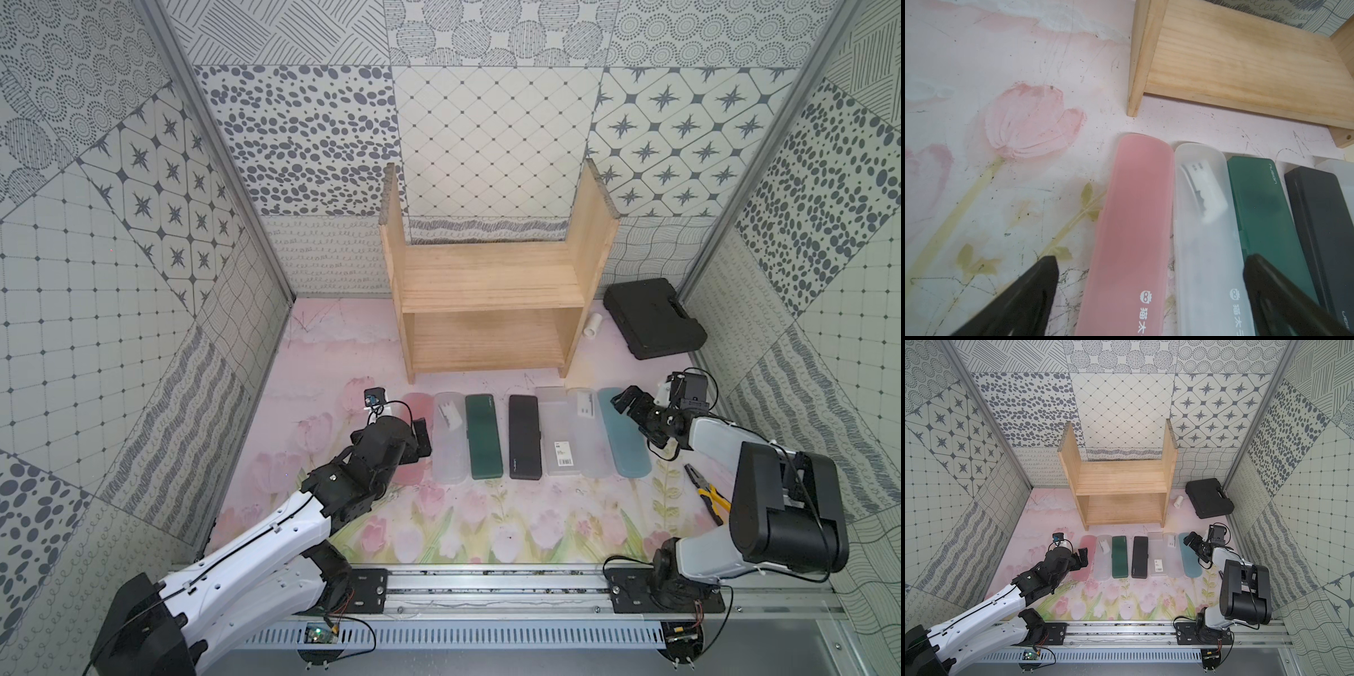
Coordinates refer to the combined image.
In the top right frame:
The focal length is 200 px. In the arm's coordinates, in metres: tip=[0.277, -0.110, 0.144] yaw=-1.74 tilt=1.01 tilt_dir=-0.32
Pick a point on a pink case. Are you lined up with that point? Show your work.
Pink case: at (1131, 214)
Where the gripper would land, going straight down: (1124, 271)
Error right in the image ≈ 0.005 m
Error up in the image ≈ 0.050 m
Image right, in the arm's axes = (cos(yaw), sin(yaw)) = (cos(-1.74), sin(-1.74)) = (-0.168, -0.986)
Image up, in the arm's axes = (-sin(yaw), cos(yaw)) = (0.986, -0.168)
Move = error right * image right + error up * image up = 0.005 * (-0.168, -0.986) + 0.050 * (0.986, -0.168) = (0.048, -0.013) m
Goal = tip + move = (0.277, -0.110) + (0.048, -0.013) = (0.325, -0.123) m
Length of the move = sqrt(0.048^2 + (-0.013)^2) = 0.050 m
Lined up (within 0.02 m)? 0.050 >= 0.02, so no
